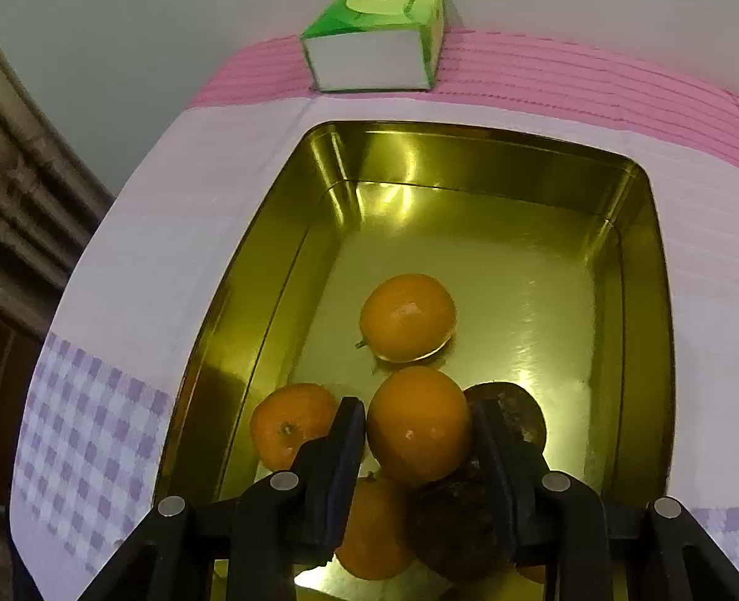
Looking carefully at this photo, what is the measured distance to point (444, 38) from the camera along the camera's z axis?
307 mm

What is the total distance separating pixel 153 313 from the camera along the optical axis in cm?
21.4

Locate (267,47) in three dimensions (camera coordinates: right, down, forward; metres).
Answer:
(-0.127, -0.290, 0.363)

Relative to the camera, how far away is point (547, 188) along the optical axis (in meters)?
0.182

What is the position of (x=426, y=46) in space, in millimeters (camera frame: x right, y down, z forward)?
(36, -185, 233)

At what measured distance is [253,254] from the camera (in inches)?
6.57

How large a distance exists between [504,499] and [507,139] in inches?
6.20

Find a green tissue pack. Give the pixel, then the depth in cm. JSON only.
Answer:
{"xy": [376, 37], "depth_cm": 23.0}

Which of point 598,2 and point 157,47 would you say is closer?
point 598,2

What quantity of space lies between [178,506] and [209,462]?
9.0cm

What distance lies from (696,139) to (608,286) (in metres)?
0.185

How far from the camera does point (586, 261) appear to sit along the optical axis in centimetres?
17.4

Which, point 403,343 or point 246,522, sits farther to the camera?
point 403,343

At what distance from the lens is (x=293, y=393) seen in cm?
14.3

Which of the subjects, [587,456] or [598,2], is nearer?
[587,456]

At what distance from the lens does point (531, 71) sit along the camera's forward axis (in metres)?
0.262

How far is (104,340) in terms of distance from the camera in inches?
8.43

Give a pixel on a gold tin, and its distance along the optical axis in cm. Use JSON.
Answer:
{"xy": [640, 274], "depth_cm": 13.8}

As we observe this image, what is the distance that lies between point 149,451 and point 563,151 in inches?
10.40
